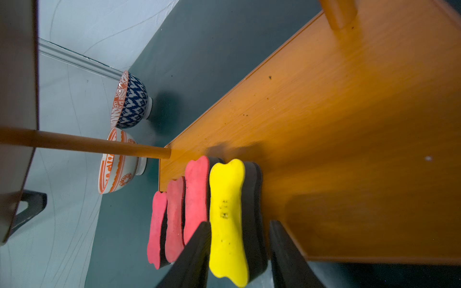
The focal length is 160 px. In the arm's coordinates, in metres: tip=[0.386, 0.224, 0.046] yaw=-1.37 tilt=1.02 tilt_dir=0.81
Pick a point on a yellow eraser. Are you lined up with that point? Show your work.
Yellow eraser: at (228, 212)
Going straight down, the gripper lands at: (243, 234)
Offset right in the picture ≈ -0.009 m
Offset up in the picture ≈ 0.011 m
Picture right, in the arm's axes = (cos(yaw), sin(yaw)) = (cos(-1.37), sin(-1.37)) = (0.199, -0.980)
Picture up, in the arm's axes = (-sin(yaw), cos(yaw)) = (0.980, 0.199)
Move = offset right × picture right + offset up × picture up = -0.009 × (0.199, -0.980) + 0.011 × (0.980, 0.199) = (0.009, 0.011) m
Target = tip + move = (0.386, 0.224) + (0.009, 0.011) = (0.395, 0.235) m
Length of the move = √(0.009² + 0.011²) = 0.014 m
Lined up (within 0.02 m)? 0.014 < 0.02, so yes
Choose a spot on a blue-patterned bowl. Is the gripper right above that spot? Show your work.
Blue-patterned bowl: at (131, 99)
Going straight down, the gripper lands at: (243, 234)
Offset right in the picture ≈ -0.253 m
Offset up in the picture ≈ 0.181 m
Picture right, in the arm's axes = (cos(yaw), sin(yaw)) = (cos(-1.37), sin(-1.37)) = (0.199, -0.980)
Picture up, in the arm's axes = (-sin(yaw), cos(yaw)) = (0.980, 0.199)
Move = offset right × picture right + offset up × picture up = -0.253 × (0.199, -0.980) + 0.181 × (0.980, 0.199) = (0.127, 0.284) m
Target = tip + move = (0.386, 0.224) + (0.127, 0.284) = (0.513, 0.508) m
Length of the move = √(0.127² + 0.284²) = 0.311 m
Lined up (within 0.02 m)? 0.311 ≥ 0.02, so no
